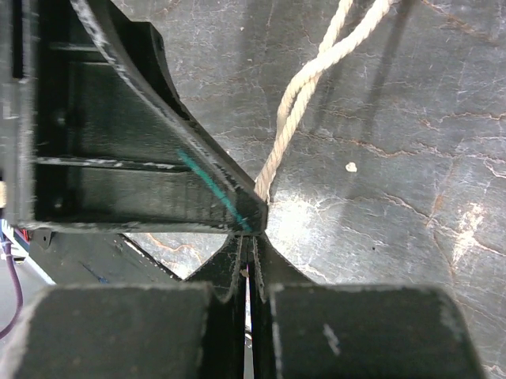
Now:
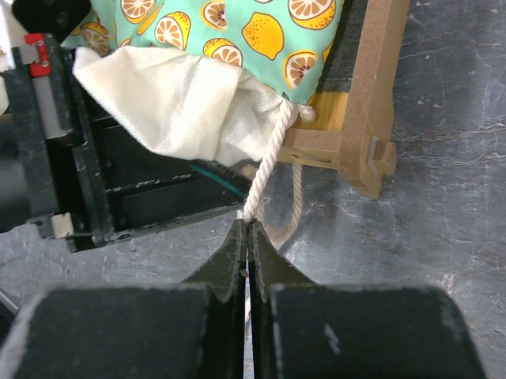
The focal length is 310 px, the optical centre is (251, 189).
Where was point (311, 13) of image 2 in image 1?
out of view
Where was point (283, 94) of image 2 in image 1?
out of view
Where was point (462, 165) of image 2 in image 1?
out of view
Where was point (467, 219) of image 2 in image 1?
out of view
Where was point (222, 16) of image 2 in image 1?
out of view
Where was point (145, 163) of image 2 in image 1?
moved
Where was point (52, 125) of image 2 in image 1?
out of view
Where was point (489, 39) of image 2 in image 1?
out of view
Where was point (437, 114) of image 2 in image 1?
out of view
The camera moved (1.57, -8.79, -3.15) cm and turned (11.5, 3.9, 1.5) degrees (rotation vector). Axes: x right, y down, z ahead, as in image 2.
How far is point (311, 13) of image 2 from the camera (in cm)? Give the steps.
Match in image 1: out of view, so can't triangulate
Depth by eye ~ 13.5 cm
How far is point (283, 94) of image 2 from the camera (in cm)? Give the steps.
Match in image 1: out of view, so can't triangulate
Depth by eye ~ 14.3 cm
